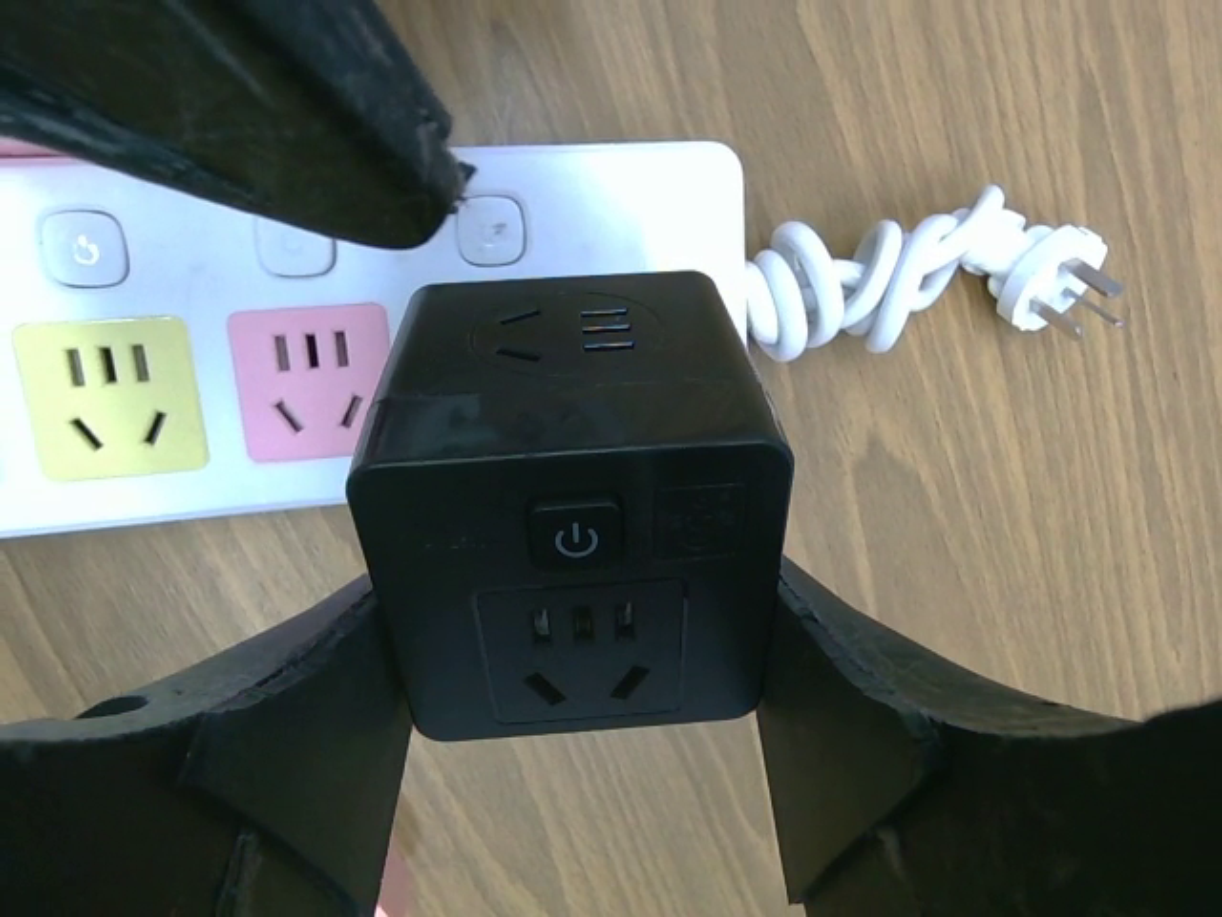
Q1. Is the breadth of the black cube adapter seen at <569, 478> smaller than 0.026 meters?
A1. no

Q2. Which one is deeper in the image, the long white power strip seen at <193, 344> or the black cube adapter seen at <569, 478>? Reply in plain English.
A2. I'd go with the long white power strip.

Q3. Jaw opening for the power button seen at <575, 533>? Reply in plain English.
A3. About 0.013 meters.

Q4. Please give distance of the power button seen at <575, 533> from the long white power strip seen at <193, 344>. Reply in plain English.
A4. approx 0.110 meters

